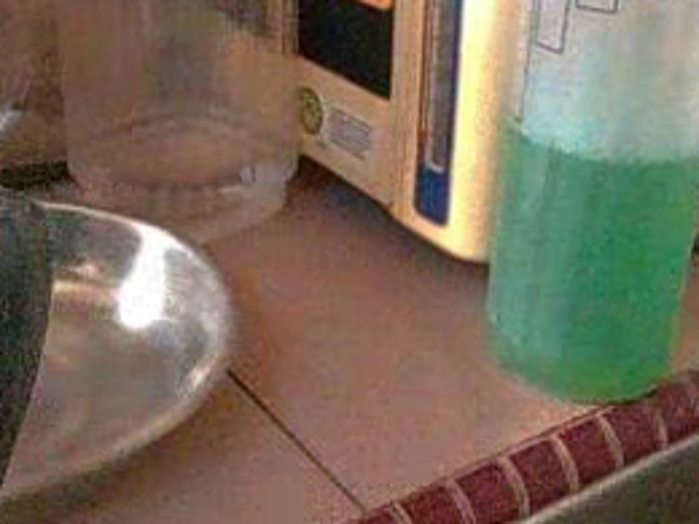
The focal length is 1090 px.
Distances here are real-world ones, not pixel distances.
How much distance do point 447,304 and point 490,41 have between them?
0.317 ft

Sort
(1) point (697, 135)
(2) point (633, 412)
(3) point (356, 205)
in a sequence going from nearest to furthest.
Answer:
(1) point (697, 135) → (2) point (633, 412) → (3) point (356, 205)

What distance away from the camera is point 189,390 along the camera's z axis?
0.315 metres

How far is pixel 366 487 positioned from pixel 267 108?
16.7 cm

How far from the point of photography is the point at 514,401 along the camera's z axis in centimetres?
34.1

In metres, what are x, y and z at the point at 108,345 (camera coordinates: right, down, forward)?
(-0.078, 0.026, 0.351)

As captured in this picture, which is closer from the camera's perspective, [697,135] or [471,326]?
[697,135]

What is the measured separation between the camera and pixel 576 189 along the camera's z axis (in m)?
0.309

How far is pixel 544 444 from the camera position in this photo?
32.6 centimetres

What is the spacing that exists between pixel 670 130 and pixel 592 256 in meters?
0.043

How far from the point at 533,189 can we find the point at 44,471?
0.158m

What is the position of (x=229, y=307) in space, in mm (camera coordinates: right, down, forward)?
(-38, 14, 339)

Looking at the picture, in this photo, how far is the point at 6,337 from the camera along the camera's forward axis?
0.088 m

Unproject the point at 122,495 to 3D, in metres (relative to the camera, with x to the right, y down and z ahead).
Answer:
(-0.061, 0.062, 0.294)

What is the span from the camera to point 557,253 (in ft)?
1.054

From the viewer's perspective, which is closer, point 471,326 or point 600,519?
point 600,519

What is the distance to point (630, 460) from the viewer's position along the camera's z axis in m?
0.336

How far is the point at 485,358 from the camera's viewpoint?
357 millimetres

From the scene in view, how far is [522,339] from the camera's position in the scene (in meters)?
0.340

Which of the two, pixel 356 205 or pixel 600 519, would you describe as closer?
pixel 600 519

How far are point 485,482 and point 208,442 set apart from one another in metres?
0.079

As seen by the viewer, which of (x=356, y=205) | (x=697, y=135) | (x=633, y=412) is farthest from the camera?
(x=356, y=205)

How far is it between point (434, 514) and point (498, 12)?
14.7 centimetres
